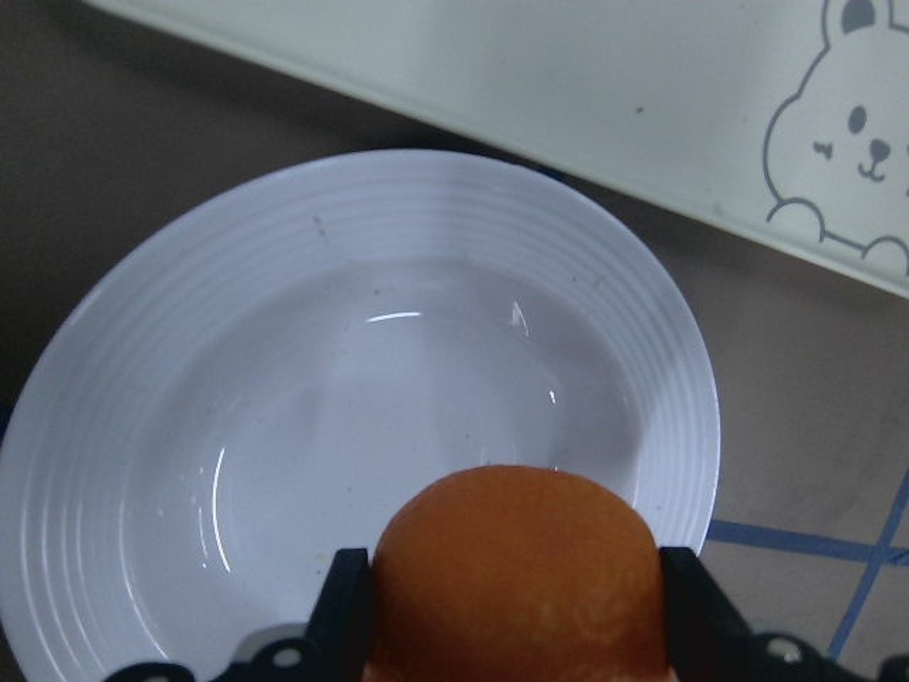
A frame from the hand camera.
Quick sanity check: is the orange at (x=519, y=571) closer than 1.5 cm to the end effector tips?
No
